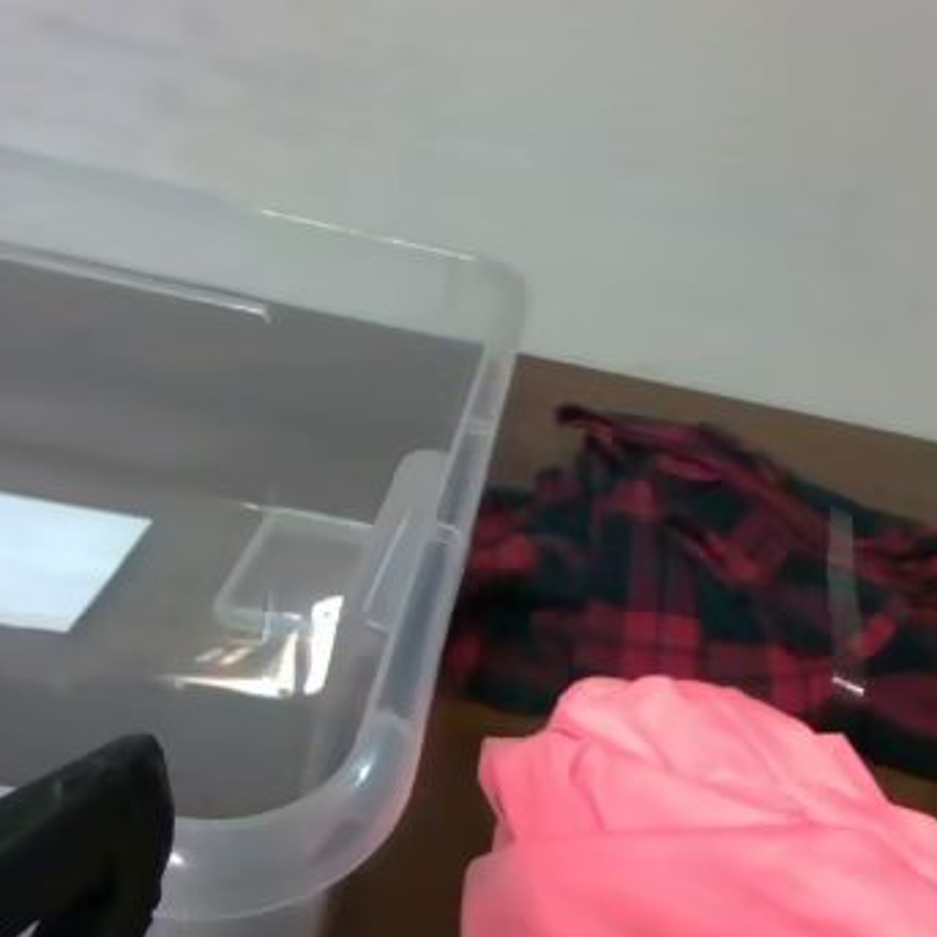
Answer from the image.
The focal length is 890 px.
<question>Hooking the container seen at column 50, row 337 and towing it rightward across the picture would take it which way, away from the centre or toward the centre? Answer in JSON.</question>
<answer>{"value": "toward the centre"}</answer>
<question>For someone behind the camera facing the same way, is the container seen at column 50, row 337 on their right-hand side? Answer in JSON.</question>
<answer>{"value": "no"}</answer>
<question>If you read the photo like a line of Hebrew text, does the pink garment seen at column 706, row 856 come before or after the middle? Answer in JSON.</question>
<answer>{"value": "before"}</answer>
